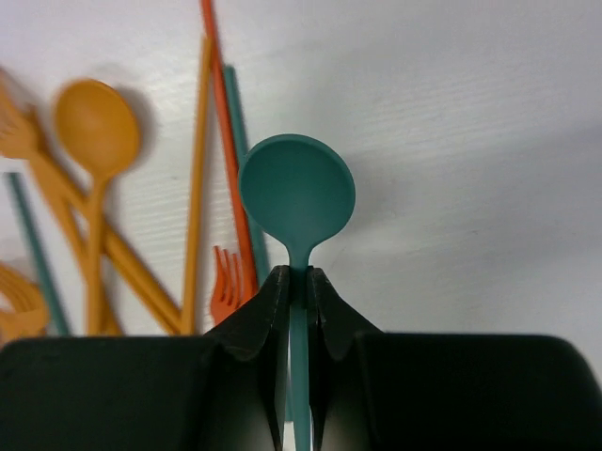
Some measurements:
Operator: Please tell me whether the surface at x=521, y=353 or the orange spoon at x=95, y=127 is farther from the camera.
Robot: orange spoon at x=95, y=127
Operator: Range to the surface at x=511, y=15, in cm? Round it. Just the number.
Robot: 16
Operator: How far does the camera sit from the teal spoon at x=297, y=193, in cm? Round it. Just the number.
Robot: 14
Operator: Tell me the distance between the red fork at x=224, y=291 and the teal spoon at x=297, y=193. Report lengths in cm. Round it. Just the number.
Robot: 9
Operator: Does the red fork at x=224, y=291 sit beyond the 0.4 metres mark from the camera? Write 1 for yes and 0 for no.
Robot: 0
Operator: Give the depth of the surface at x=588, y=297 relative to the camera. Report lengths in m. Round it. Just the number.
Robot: 0.18
